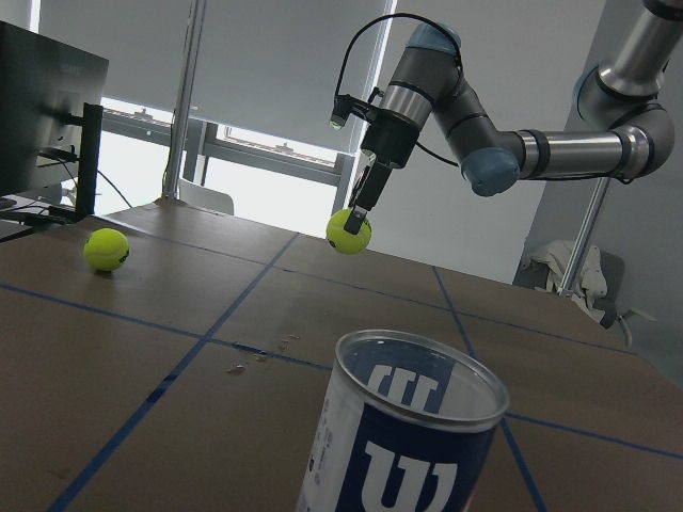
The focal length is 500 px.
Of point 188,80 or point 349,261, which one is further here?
point 188,80

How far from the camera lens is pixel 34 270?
73.3 centimetres

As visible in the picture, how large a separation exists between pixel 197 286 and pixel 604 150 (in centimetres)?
71.1

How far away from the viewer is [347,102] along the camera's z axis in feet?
2.215

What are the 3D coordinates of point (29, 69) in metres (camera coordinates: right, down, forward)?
(-0.593, -0.358, 0.936)

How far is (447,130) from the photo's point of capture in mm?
748

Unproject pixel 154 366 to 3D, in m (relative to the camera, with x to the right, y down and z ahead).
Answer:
(-0.213, 0.123, 0.562)

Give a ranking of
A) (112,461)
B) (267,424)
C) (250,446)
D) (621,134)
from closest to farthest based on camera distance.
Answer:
(112,461)
(250,446)
(267,424)
(621,134)

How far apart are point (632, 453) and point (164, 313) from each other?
2.133 ft

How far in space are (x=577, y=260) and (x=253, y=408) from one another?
1.160 m

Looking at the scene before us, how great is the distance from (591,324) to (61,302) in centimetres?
113.7

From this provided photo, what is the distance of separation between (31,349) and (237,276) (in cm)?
41.7

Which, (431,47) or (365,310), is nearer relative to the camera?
(431,47)

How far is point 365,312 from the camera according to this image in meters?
0.907

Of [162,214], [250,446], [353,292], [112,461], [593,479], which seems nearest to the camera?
[112,461]

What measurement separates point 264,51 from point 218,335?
2167 mm

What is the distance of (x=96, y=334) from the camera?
60.0cm

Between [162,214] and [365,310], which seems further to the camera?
[162,214]

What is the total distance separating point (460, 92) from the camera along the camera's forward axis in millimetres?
726

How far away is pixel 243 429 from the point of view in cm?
49.1

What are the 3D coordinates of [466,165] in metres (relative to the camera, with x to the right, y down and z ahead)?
(0.184, -0.135, 0.727)

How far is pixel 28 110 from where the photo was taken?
3.169 feet

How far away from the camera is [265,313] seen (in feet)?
2.586
